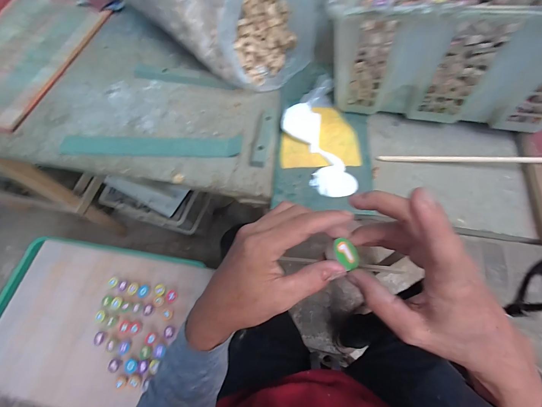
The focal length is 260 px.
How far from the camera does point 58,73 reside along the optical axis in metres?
0.502

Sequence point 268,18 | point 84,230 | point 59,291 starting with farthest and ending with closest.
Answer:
point 84,230
point 59,291
point 268,18

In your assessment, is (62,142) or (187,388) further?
(62,142)

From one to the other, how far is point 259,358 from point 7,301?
2.805 feet

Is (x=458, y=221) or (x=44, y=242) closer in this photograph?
(x=458, y=221)

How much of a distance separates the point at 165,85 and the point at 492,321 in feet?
1.820

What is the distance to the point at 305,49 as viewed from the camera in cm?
47.7

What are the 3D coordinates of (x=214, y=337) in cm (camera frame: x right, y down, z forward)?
(-4.9, 11.5, 22.6)

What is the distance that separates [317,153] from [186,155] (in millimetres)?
208

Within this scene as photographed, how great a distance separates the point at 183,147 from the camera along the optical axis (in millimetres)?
431

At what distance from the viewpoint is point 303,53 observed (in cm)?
47.8

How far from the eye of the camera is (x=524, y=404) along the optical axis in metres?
0.192

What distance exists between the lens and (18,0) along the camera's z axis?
1.985 ft

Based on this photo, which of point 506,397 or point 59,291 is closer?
point 506,397

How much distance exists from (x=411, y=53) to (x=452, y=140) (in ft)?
0.552

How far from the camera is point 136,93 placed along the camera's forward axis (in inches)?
18.84

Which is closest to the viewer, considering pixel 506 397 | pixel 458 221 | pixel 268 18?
pixel 506 397

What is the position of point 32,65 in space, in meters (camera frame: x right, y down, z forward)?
(-0.458, -0.265, 0.508)

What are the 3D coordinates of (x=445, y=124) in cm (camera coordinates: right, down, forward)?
(28.1, -12.8, 42.6)

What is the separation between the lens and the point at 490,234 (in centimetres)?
35.7

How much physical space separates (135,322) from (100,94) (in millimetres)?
584

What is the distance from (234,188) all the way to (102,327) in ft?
2.080

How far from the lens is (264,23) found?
47.3 cm
